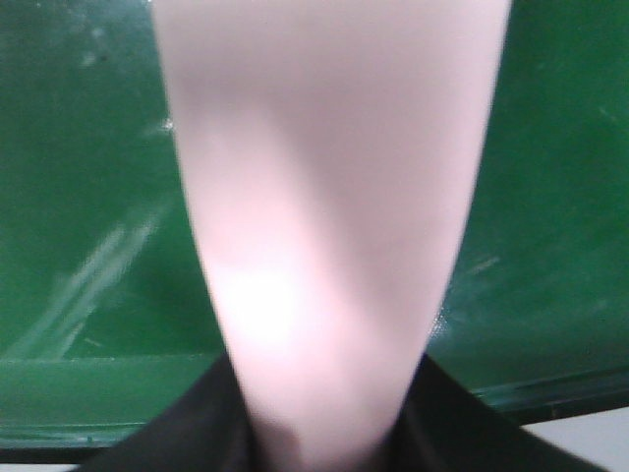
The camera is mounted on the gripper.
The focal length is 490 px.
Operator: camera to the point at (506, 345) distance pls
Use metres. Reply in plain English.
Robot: Along the camera's viewing axis, the point at (506, 345) is 0.17 metres out.
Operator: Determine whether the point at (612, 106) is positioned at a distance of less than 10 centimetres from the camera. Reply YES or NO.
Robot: NO
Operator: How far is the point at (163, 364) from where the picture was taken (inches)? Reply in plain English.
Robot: The estimated depth of the point at (163, 364) from the camera is 7 inches.
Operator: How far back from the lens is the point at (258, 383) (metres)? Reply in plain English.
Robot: Looking through the camera, the point at (258, 383) is about 0.09 metres away.
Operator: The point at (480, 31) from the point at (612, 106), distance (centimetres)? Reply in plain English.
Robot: The point at (480, 31) and the point at (612, 106) are 6 centimetres apart.
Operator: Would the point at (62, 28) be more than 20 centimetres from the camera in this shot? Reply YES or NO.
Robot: NO
